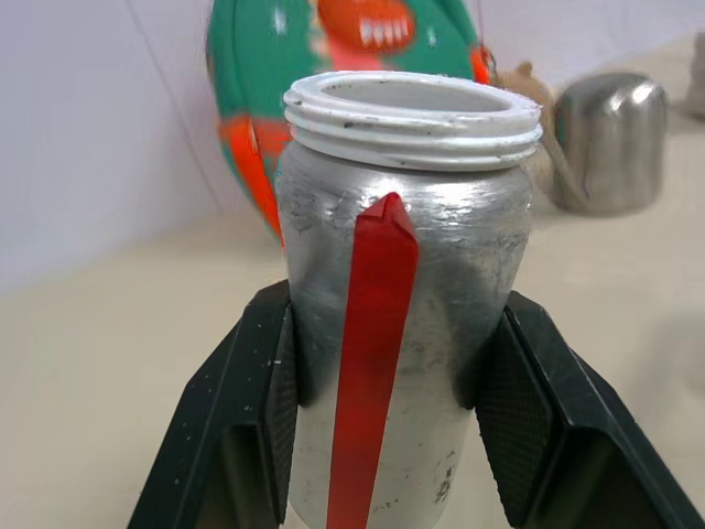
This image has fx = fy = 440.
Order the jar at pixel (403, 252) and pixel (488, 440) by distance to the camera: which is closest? Of the jar at pixel (403, 252) and pixel (488, 440), the one in front from the camera's view is the jar at pixel (403, 252).
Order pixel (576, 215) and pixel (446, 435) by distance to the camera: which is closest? Of pixel (576, 215) and pixel (446, 435), the one in front from the camera's view is pixel (446, 435).
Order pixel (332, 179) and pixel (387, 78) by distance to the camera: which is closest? Of pixel (332, 179) and pixel (387, 78), the one in front from the camera's view is pixel (332, 179).
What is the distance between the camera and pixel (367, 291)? Pixel (367, 291) is at a depth of 65 mm.
